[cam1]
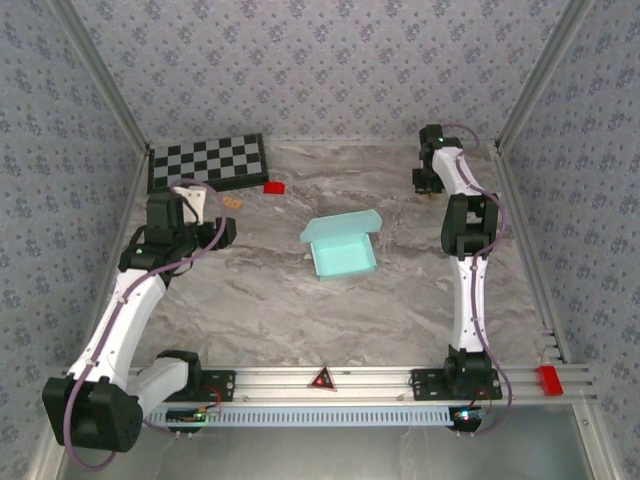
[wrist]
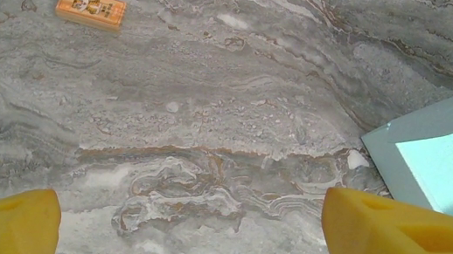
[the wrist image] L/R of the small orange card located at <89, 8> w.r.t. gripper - left
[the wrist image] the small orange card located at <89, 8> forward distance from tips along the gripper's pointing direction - 25 centimetres
